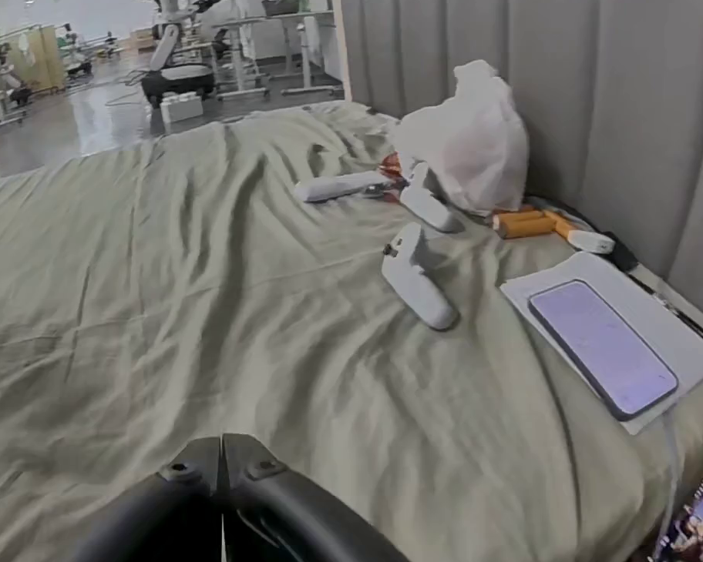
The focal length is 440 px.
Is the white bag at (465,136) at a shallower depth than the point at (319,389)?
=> No.
